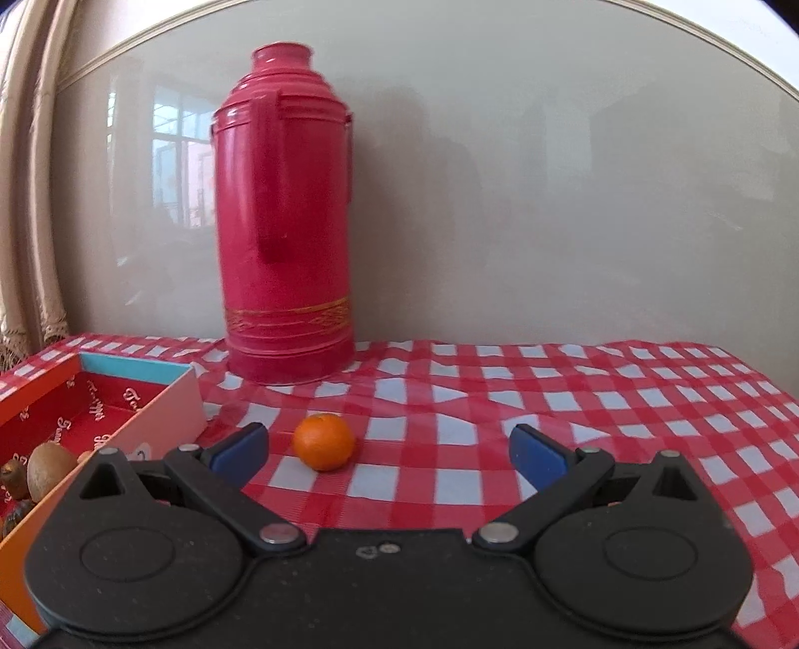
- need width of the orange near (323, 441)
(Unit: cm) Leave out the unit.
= 4.2
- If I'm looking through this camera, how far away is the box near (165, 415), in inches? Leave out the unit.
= 8.8
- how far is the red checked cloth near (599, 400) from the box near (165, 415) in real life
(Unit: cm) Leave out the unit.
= 37.1
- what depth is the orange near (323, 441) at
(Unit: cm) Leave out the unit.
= 23.3
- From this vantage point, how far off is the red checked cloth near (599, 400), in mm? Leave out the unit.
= 314
